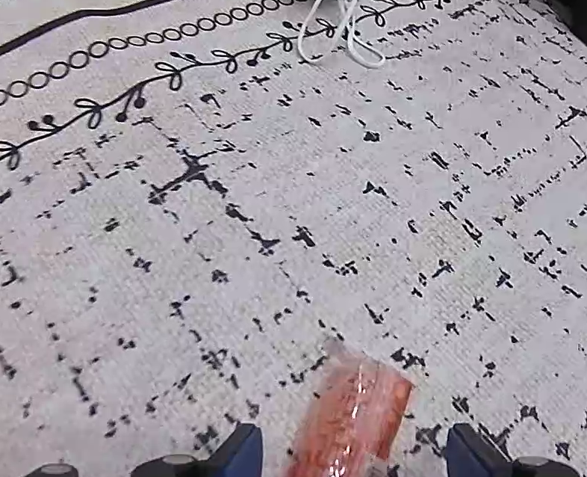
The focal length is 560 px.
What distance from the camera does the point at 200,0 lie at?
0.963 ft

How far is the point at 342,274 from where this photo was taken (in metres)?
0.206

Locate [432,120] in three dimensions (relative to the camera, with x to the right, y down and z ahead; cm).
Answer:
(6.8, -6.0, 27.0)

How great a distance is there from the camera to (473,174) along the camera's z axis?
25.4cm

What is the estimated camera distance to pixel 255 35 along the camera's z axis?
286 mm

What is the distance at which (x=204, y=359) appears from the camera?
177mm

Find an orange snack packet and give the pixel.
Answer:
(345, 448)

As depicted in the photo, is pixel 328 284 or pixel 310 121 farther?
pixel 310 121

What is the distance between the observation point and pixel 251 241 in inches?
8.13

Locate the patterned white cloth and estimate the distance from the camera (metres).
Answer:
(438, 179), 0.246 metres

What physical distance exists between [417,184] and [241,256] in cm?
8.9

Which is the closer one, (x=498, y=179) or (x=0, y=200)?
(x=0, y=200)

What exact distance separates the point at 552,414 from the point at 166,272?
0.153 metres

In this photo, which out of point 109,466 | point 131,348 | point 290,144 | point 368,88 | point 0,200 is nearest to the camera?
point 109,466

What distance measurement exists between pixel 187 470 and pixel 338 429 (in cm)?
6.9

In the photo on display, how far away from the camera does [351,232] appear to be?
0.716ft

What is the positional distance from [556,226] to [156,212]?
0.601ft

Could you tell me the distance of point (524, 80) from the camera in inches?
12.36

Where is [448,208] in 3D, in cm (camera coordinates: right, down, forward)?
(6.7, -1.4, 23.6)
